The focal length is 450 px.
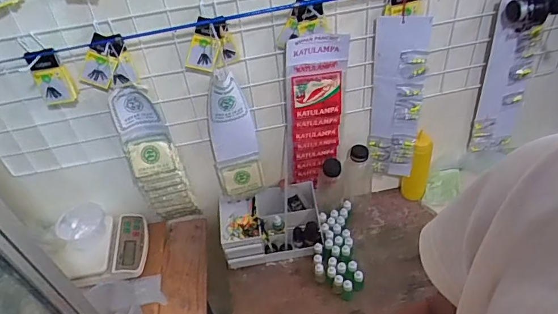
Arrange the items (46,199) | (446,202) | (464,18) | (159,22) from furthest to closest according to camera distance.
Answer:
(446,202), (46,199), (464,18), (159,22)

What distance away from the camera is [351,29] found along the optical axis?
826 mm

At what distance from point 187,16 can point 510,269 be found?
0.63 m

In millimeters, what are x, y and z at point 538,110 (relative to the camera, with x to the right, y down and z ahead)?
(587, -105, 1025)

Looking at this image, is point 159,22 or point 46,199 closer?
point 159,22

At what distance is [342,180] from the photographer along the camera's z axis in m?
1.08

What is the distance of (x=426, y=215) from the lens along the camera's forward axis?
108.1 centimetres

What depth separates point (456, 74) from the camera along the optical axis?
0.92m

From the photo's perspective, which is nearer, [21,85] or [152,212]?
[21,85]

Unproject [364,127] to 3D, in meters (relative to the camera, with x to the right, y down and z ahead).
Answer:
(0.186, -0.065, 0.982)

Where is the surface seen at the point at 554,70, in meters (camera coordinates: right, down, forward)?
(0.574, -0.180, 0.945)

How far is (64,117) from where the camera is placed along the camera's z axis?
0.83m

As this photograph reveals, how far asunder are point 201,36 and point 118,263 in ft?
1.62

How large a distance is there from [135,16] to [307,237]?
22.62 inches

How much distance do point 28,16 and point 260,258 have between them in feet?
2.13

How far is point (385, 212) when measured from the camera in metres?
1.09

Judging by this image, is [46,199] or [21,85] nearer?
[21,85]

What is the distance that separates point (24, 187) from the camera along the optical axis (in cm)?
91.6

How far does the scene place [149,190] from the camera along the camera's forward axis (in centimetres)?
94.8

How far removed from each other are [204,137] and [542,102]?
745mm

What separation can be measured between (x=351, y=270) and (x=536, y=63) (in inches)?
22.21

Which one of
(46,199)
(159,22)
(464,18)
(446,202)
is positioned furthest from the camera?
(446,202)

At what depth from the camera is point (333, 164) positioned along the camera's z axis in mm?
967
